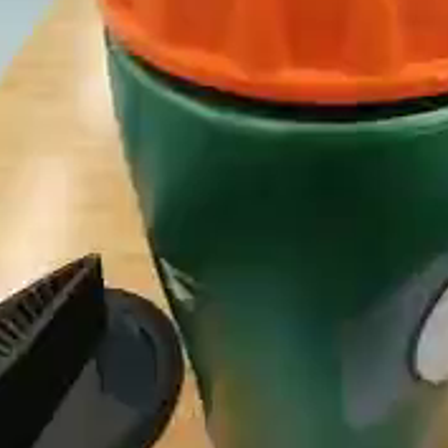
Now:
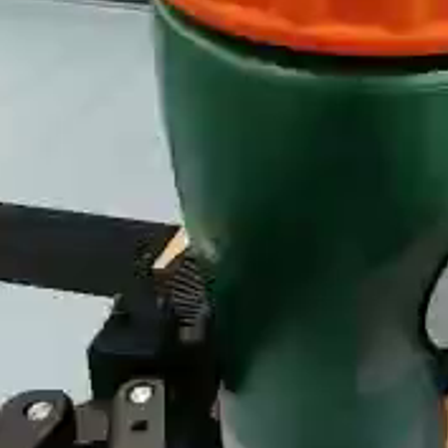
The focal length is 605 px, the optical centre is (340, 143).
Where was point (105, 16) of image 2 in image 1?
out of view
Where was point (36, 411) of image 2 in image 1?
moved
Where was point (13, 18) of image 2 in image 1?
out of view
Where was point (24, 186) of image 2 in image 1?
out of view
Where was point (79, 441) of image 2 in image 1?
on the gripper
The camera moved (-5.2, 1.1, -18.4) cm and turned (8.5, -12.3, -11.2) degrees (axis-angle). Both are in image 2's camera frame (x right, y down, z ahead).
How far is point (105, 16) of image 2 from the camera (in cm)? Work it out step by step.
Same point in image 1: out of view, so can't triangulate
Depth: about 290.5 cm
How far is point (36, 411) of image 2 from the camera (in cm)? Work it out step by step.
Same point in image 1: it moved, so can't triangulate
Depth: about 12.0 cm
